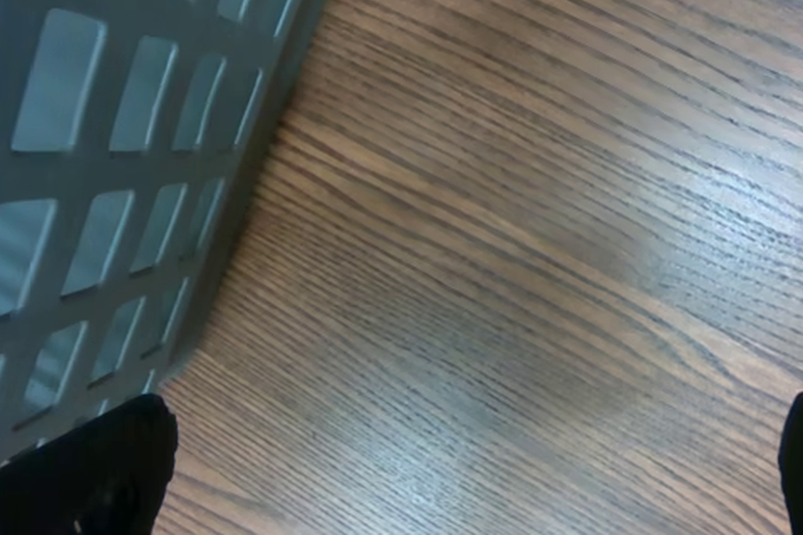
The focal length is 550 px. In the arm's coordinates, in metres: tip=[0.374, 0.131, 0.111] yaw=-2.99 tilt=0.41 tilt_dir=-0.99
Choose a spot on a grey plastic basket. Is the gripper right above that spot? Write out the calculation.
Grey plastic basket: at (116, 39)
Where the gripper would land: (514, 298)
Offset right in the picture ≈ -0.072 m
Offset up in the picture ≈ 0.071 m
Picture right, in the arm's axes = (cos(yaw), sin(yaw)) = (cos(-2.99), sin(-2.99)) = (-0.989, -0.151)
Picture up, in the arm's axes = (-sin(yaw), cos(yaw)) = (0.151, -0.989)
Move = offset right × picture right + offset up × picture up = -0.072 × (-0.989, -0.151) + 0.071 × (0.151, -0.989) = (0.082, -0.059) m
Target = tip + move = (0.374, 0.131) + (0.082, -0.059) = (0.456, 0.072) m
Length of the move = √(0.082² + (-0.059)²) = 0.101 m
Lined up (within 0.02 m)? 0.101 ≥ 0.02, so no
